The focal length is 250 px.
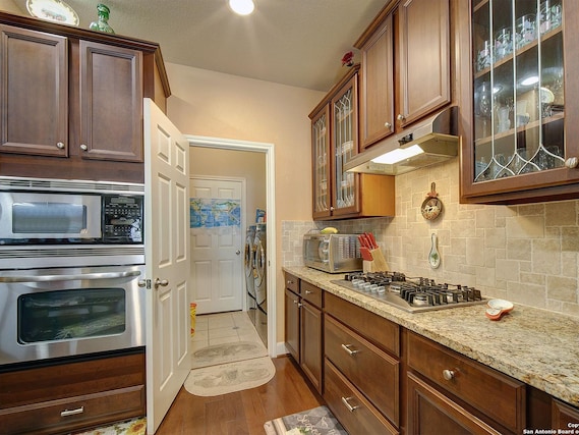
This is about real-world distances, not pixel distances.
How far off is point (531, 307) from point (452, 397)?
0.65 meters

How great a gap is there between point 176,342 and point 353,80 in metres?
2.31

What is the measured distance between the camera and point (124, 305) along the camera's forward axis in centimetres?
153

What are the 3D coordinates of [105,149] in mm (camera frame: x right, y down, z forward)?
(-1152, -426, 1560)

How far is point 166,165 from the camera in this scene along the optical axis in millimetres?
1719

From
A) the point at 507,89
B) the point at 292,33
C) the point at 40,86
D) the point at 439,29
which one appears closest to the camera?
the point at 507,89

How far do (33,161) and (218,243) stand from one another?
245 cm

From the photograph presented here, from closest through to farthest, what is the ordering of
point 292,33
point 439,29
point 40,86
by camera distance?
1. point 439,29
2. point 40,86
3. point 292,33

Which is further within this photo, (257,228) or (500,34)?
(257,228)

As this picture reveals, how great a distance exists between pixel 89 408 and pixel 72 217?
1119mm

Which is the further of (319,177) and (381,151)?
(319,177)

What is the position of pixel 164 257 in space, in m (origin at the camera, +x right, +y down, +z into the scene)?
(-0.83, 0.26, 1.65)

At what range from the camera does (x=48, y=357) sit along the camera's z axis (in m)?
1.40

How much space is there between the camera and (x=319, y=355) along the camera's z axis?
174 cm

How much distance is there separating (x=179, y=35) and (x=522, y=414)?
2667 mm

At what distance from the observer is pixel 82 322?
58.4 inches

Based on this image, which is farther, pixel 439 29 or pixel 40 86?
pixel 40 86

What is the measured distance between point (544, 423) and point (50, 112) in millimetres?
2453

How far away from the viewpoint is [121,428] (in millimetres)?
1536

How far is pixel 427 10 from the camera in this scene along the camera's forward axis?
125 cm

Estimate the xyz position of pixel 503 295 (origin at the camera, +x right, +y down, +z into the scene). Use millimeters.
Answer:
(1030, 378, 1243)

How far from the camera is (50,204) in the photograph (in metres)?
1.44

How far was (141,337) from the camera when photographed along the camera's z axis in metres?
1.53
